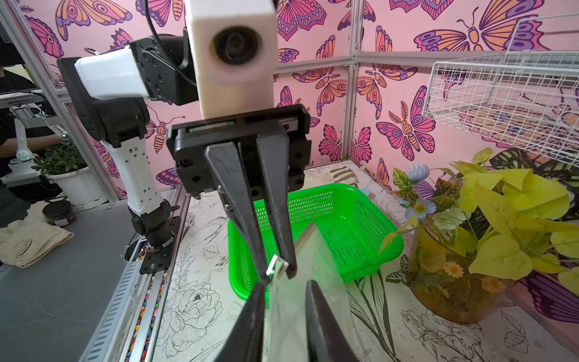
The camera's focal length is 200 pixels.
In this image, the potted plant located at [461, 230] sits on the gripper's right.
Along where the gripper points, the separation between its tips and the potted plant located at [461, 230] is 20.3 centimetres.
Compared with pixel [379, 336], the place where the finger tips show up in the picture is higher.
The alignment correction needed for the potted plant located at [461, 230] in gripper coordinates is 28.9 centimetres right and 13.4 centimetres down.
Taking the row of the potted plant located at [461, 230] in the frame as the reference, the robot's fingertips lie below it.
